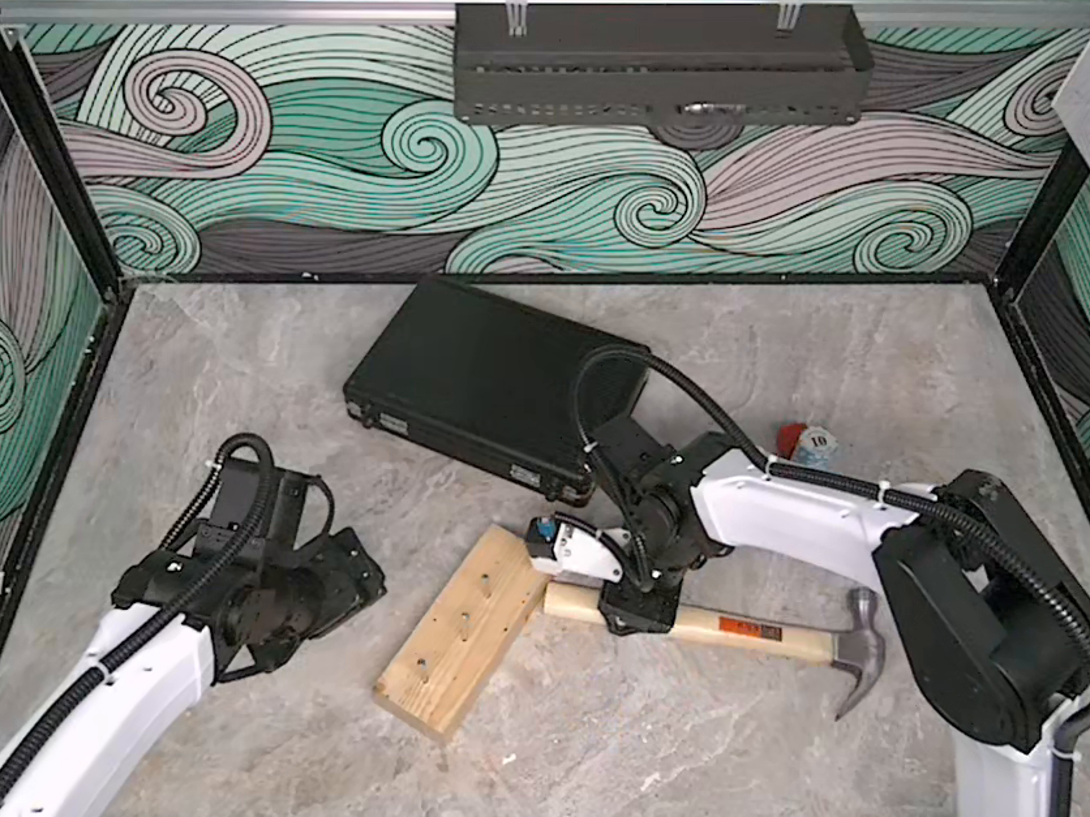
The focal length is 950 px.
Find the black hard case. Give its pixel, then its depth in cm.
(472, 373), 129.6 cm
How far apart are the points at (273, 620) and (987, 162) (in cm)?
98.3
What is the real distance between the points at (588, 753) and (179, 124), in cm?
81.7
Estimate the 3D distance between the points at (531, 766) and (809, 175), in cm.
75.7
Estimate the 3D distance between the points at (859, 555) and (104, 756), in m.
0.431
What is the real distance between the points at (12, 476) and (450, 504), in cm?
49.1
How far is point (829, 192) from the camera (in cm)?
118.9
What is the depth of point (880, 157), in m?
1.137
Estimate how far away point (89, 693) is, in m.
0.508
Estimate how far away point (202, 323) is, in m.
1.193
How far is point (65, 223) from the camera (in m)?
1.171
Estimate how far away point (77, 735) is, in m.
0.486
